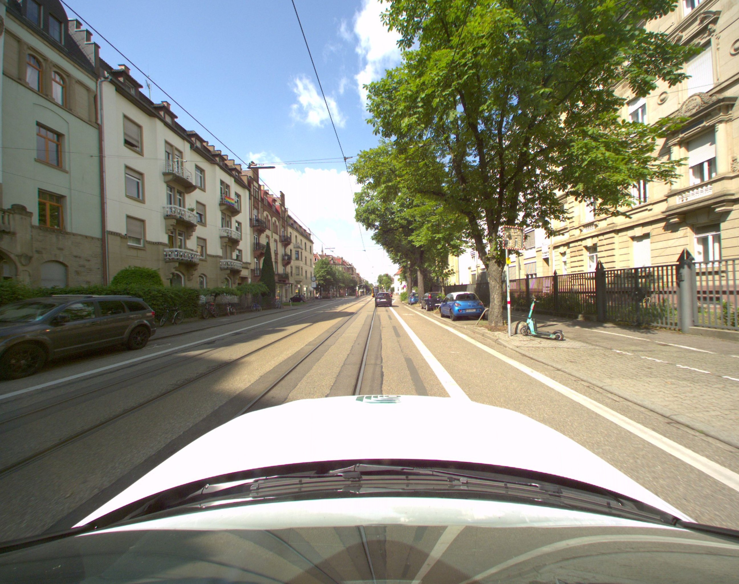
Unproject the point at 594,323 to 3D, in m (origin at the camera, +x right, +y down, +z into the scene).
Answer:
(8.16, 1.23, 10.29)

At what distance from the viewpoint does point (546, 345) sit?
7438 mm

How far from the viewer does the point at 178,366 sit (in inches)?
242

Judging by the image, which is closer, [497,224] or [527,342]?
[527,342]

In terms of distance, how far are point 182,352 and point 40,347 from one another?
2.66 metres

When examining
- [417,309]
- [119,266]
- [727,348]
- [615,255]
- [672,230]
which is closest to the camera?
[727,348]

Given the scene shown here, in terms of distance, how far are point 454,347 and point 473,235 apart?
543 centimetres

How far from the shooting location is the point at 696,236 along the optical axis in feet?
41.8

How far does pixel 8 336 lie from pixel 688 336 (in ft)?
51.9

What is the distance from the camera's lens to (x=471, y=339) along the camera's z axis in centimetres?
877

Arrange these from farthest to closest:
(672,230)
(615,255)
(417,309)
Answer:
(417,309), (615,255), (672,230)

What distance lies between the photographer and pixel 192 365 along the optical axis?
6.21 meters

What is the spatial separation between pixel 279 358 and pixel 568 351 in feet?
22.9

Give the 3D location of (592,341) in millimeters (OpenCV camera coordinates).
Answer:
(5865, 1352, 7428)

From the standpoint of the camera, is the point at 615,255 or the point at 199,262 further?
the point at 199,262

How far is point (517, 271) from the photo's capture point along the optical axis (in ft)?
95.1

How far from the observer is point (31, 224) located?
12.3 meters

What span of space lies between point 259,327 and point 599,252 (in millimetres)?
21063

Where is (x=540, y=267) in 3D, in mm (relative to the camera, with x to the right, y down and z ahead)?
(14846, -1981, 24667)

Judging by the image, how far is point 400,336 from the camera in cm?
949

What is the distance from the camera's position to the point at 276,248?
4802cm

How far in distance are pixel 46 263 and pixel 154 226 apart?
7.75 metres

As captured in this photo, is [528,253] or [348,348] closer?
[348,348]
